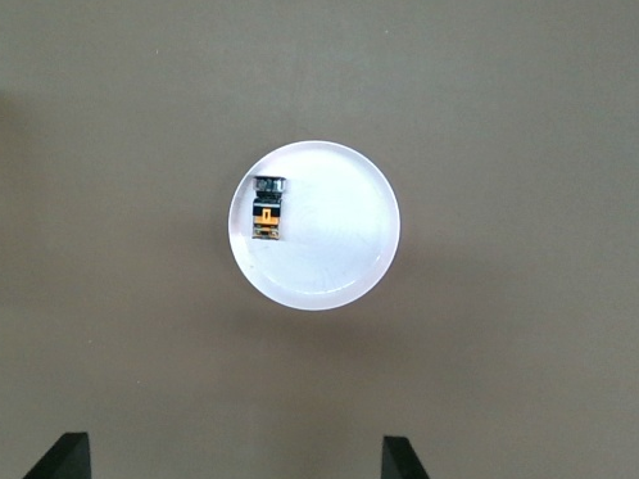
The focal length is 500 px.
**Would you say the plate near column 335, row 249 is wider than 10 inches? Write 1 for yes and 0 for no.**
0

